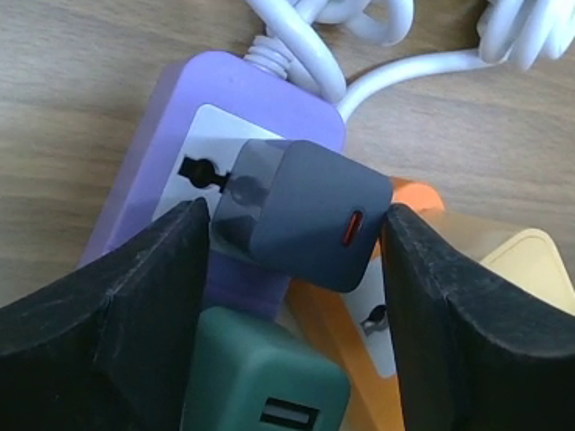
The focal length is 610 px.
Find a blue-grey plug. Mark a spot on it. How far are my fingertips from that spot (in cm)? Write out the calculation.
Where the fingertips would meet: at (293, 213), depth ≈ 14.9 cm
Blue-grey plug: at (301, 213), depth ≈ 13.1 cm
Forward = object depth - fingertip depth = 13.1 - 14.9 = -1.8 cm
Right of the fingertips ≈ 0.2 cm
Down from the fingertips ≈ -0.2 cm
Distance = sqrt(forward^2 + right^2 + down^2) = sqrt((-1.8)^2 + 0.2^2 + (-0.2)^2) = 1.8 cm
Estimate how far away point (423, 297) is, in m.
0.091
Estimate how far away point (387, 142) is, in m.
0.209
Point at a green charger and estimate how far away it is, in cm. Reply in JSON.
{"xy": [259, 420], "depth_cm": 11.0}
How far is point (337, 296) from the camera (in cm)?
16.5
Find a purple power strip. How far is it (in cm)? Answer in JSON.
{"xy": [161, 175], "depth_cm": 14.6}
